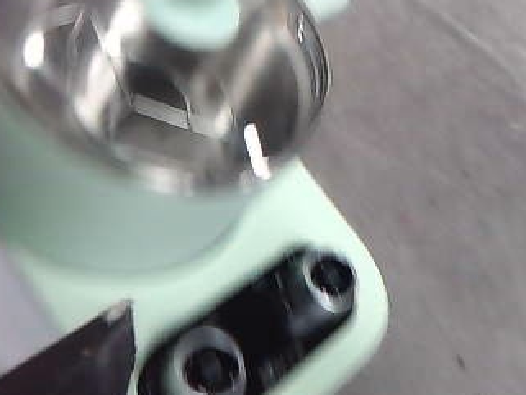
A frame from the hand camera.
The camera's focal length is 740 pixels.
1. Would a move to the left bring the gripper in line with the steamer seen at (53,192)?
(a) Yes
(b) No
a
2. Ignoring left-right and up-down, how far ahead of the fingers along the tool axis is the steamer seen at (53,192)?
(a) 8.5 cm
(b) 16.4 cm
b
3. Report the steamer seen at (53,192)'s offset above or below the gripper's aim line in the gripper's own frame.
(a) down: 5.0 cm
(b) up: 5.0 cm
a
